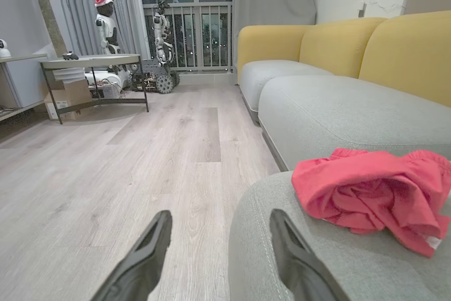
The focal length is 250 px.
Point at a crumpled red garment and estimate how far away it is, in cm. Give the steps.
Location: (372, 197)
Edges: (359, 234), (386, 151)
Size in the image = √((386 - 359)² + (234 - 151)²) = 87 px
Real size ≈ 10.4 cm
Distance from the camera = focal length · real size / size in the image = 250 · 10.4 / 87 = 29.9 cm
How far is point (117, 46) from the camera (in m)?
3.022
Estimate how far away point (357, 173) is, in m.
0.269
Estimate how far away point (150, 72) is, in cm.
323.4
